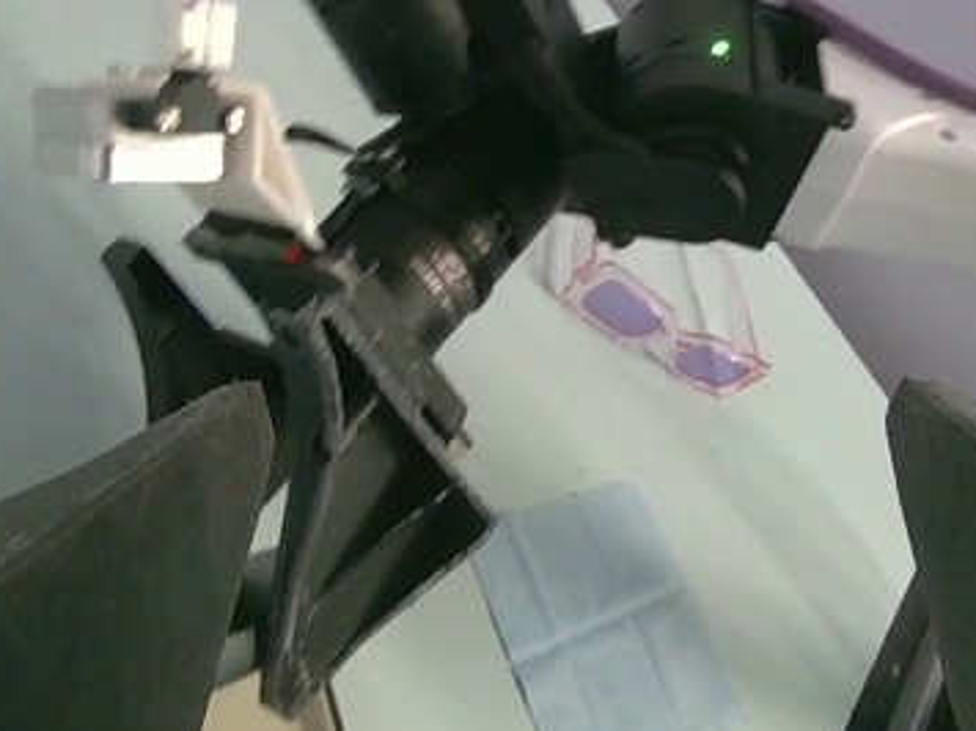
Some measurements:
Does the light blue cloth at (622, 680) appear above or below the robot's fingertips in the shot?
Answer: below
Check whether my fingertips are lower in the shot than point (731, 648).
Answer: no
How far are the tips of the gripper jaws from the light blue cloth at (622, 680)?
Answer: about 40.4 cm
